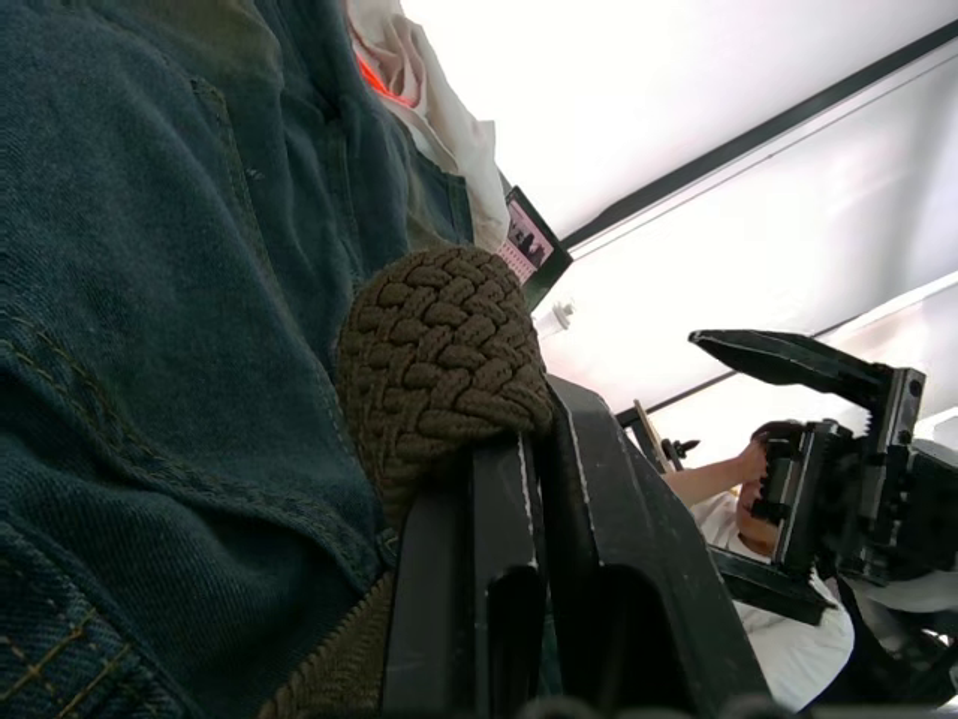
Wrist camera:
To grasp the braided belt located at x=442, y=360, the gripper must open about 30 mm.
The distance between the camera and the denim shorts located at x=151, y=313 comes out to 145 mm.
